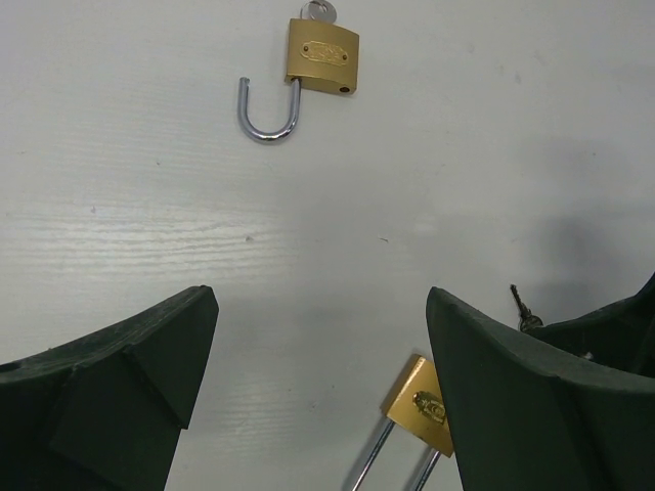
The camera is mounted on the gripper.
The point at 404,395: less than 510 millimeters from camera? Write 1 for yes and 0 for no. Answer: 1
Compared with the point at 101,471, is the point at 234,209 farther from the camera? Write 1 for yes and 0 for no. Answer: 1
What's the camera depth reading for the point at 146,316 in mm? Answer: 108 millimeters
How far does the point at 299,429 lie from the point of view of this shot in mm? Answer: 250 millimeters
